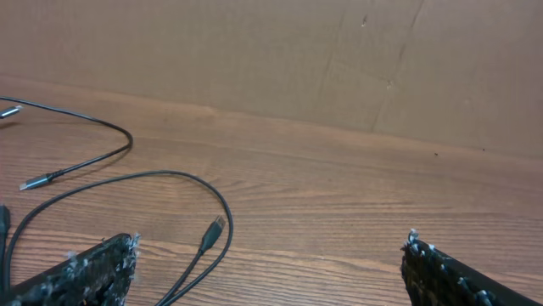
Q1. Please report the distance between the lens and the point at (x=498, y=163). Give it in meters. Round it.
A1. 0.63m

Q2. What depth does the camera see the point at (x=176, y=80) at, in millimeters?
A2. 583mm

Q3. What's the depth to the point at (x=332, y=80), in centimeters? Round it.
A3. 60cm

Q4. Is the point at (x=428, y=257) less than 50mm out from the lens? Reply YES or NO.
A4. NO

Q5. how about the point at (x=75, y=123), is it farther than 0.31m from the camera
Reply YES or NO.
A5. YES

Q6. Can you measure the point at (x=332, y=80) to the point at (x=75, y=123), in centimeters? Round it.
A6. 49cm

